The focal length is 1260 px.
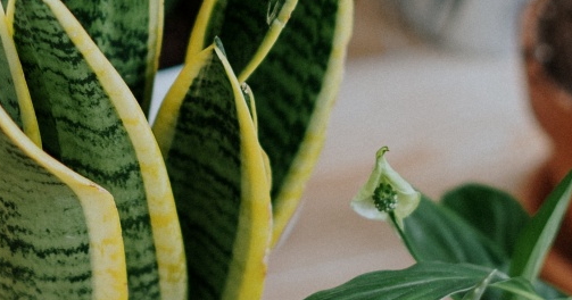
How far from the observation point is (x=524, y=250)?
529 millimetres

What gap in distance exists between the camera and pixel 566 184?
0.52 m

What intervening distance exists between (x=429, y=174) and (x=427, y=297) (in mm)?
476

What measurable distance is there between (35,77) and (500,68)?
62cm

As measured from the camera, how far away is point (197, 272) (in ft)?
1.82

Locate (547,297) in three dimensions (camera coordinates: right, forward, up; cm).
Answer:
(12, 58, -7)

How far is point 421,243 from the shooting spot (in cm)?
59

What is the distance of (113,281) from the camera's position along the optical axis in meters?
0.47

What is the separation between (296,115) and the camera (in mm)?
521

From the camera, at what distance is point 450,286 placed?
0.47 meters

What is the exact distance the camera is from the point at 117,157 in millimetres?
459

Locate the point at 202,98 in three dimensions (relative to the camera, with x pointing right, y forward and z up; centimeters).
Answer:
(-3, 48, 2)

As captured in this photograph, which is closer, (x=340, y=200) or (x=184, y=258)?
(x=184, y=258)

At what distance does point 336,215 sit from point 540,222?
1.27 ft

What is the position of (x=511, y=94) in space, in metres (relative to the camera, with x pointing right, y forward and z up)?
(0.18, 1.00, 0.04)

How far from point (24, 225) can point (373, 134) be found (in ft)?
1.76

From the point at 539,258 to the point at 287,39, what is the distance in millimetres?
143

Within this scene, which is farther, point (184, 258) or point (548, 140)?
point (548, 140)

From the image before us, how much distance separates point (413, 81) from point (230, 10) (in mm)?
509

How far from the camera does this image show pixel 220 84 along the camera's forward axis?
0.46m

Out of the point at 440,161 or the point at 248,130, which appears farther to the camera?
the point at 440,161
